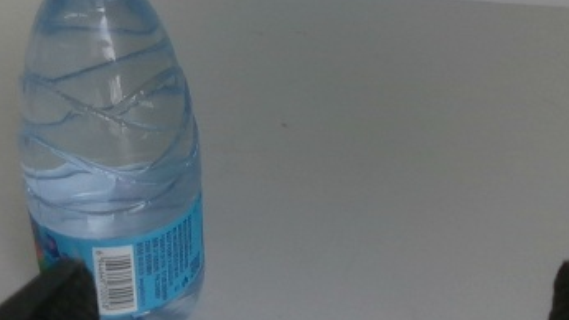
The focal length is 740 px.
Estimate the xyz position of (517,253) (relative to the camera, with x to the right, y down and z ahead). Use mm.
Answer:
(113, 45, 367)

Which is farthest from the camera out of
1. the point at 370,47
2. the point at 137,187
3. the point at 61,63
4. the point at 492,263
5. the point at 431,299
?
the point at 370,47

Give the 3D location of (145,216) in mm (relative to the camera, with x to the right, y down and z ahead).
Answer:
(-48, 20, 260)

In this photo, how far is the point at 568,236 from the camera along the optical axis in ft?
1.25

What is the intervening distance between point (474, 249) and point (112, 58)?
21.3 centimetres

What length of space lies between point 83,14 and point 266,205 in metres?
0.18

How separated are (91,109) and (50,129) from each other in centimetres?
1.7

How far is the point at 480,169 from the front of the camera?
1.406 ft

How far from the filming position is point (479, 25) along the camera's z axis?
60.8cm

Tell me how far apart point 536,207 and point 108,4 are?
26.7cm

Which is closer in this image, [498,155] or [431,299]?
[431,299]

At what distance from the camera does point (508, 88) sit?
1.692ft

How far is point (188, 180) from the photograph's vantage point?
0.27 meters

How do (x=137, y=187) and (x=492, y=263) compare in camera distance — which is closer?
(x=137, y=187)

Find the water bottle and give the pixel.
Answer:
(112, 127)

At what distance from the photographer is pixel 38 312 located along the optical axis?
97mm

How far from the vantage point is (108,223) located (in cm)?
25.7

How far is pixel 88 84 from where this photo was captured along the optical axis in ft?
0.77
